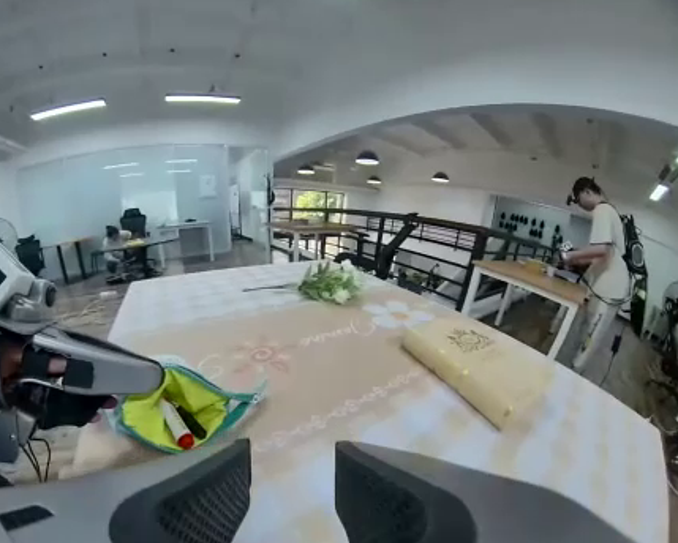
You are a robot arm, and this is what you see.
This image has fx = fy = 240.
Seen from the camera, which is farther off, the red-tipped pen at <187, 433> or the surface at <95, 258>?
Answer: The surface at <95, 258>.
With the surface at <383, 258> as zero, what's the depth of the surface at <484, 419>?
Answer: About -240.5 cm.
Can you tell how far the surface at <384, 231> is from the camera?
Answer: About 340.0 cm.
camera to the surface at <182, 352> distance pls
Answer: About 32.3 cm.
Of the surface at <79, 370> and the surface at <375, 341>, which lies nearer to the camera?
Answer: The surface at <79, 370>.
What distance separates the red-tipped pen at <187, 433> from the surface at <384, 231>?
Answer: About 341.9 cm.
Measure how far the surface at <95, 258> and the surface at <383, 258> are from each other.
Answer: About 543.0 cm.
